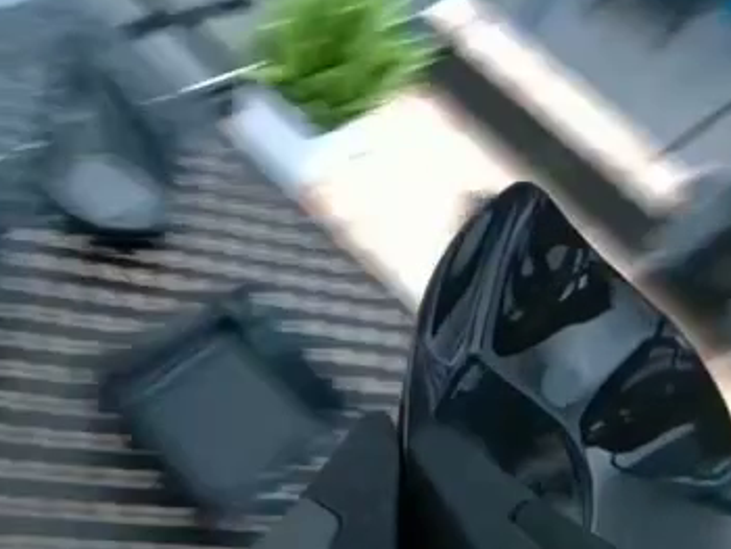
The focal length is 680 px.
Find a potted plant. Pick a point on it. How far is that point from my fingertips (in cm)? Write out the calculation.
Where the fingertips would meet: pixel (400, 448), depth ≈ 11.0 cm
Potted plant: pixel (339, 51), depth ≈ 40.4 cm
Ahead = object depth - fingertip depth = 40.4 - 11.0 = 29.4 cm
Right of the fingertips ≈ -0.9 cm
Down from the fingertips ≈ -18.6 cm
Total distance = √(ahead² + right² + down²) = √(29.4² + (-0.9)² + (-18.6)²) = 34.8 cm
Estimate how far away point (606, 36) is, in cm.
257.0
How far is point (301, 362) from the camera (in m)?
0.225
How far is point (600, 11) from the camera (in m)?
2.683
